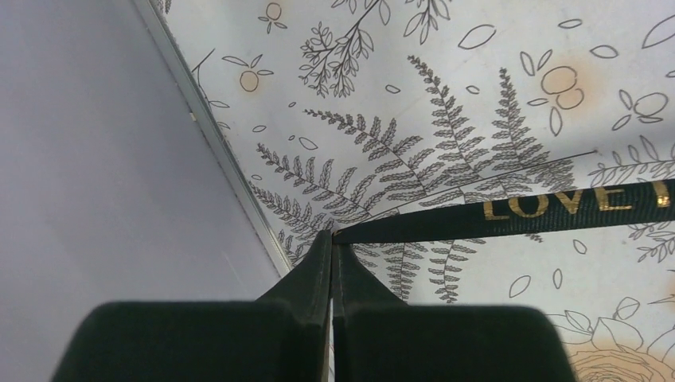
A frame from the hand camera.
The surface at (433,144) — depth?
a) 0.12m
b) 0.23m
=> a) 0.12m
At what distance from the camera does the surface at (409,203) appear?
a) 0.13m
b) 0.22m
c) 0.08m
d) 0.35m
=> a) 0.13m
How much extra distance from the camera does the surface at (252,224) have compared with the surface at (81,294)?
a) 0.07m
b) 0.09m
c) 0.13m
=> a) 0.07m
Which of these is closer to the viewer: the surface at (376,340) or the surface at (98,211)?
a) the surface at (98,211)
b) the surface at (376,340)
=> b) the surface at (376,340)
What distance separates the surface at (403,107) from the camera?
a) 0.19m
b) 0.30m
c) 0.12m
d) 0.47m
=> c) 0.12m
